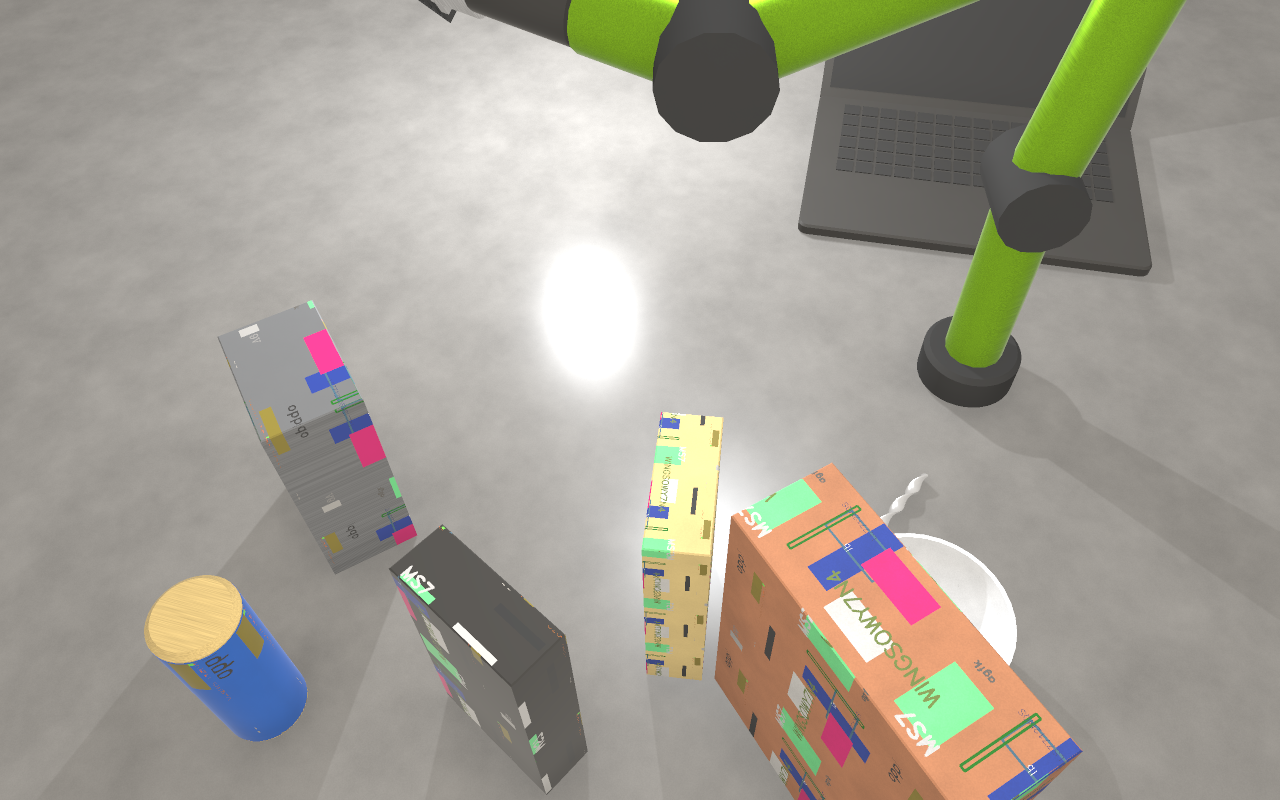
### Looking at this photo, what's the depth of the point at (x=355, y=39)?
(1) 313 mm (2) 164 mm (3) 597 mm (4) 1140 mm
(4) 1140 mm

### In terms of depth, which comes first from the camera: the box seen at (x=495, y=655) or the point at (x=699, y=177)?
(1) the point at (x=699, y=177) (2) the box seen at (x=495, y=655)
(2) the box seen at (x=495, y=655)

### Next: the point at (x=997, y=645) or the point at (x=968, y=118), which is closer to the camera?
(1) the point at (x=997, y=645) (2) the point at (x=968, y=118)
(1) the point at (x=997, y=645)

### Work out which of the can seen at (x=226, y=657) and the point at (x=843, y=638) is closer to the camera.
(1) the point at (x=843, y=638) (2) the can seen at (x=226, y=657)
(1) the point at (x=843, y=638)

### Compute the depth of the point at (x=1013, y=112) in camera coordinates.
(1) 1661 mm (2) 601 mm (3) 999 mm
(3) 999 mm

### Estimate the camera's range to the point at (x=1170, y=87).
(1) 1046 mm (2) 724 mm
(1) 1046 mm

### Using depth, how far is the can seen at (x=226, y=657) from the point at (x=843, y=638)?
(1) 686 mm (2) 339 mm
(2) 339 mm

